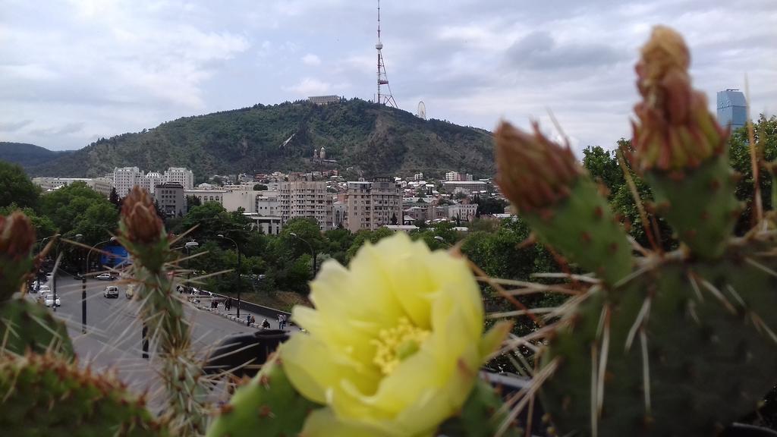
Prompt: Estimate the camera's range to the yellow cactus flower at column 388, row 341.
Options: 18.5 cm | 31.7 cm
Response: 31.7 cm

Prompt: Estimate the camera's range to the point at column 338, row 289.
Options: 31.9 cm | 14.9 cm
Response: 31.9 cm

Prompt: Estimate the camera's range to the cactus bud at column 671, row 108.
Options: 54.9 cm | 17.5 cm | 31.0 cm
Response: 31.0 cm

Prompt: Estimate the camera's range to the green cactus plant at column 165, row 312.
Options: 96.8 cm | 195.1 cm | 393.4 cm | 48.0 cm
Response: 48.0 cm

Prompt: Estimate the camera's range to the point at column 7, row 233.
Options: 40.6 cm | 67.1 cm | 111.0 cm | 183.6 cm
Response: 40.6 cm

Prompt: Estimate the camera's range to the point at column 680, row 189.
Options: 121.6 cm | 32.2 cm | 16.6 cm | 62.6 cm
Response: 32.2 cm

